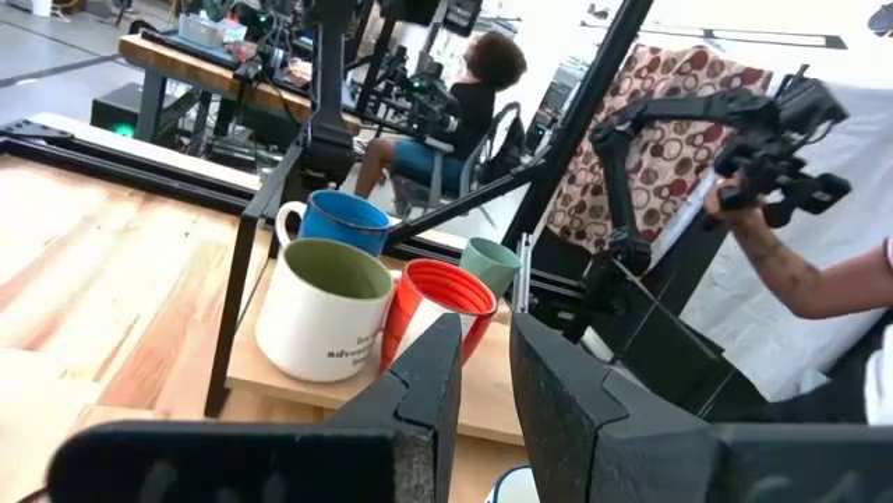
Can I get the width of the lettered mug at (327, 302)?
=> 9.3 centimeters
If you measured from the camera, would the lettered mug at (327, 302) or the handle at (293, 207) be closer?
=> The lettered mug
